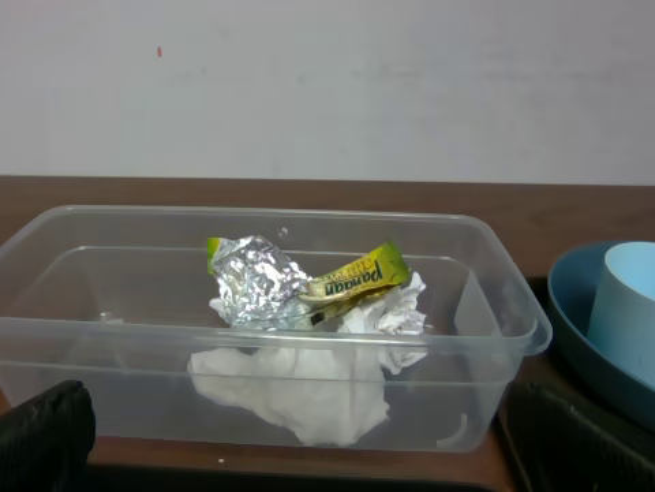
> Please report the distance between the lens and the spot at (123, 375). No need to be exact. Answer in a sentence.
I'd estimate 230 millimetres.
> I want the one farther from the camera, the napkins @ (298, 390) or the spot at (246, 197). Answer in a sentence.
The more distant is the spot at (246, 197).
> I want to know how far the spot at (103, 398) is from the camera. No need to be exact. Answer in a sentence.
It's 240 millimetres away.
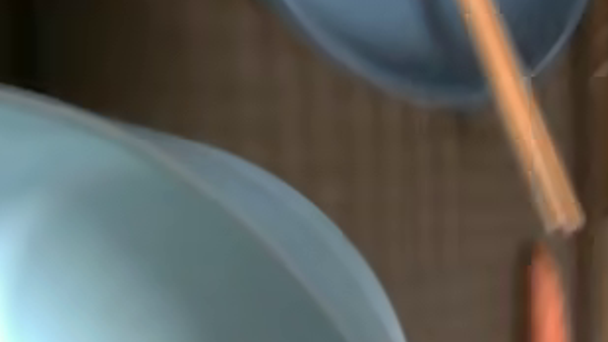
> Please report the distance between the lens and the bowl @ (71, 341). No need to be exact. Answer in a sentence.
I'd estimate 140 millimetres.
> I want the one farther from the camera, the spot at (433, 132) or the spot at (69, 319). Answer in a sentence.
The more distant is the spot at (433, 132).
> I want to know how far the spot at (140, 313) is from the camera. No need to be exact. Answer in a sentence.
It's 138 millimetres away.
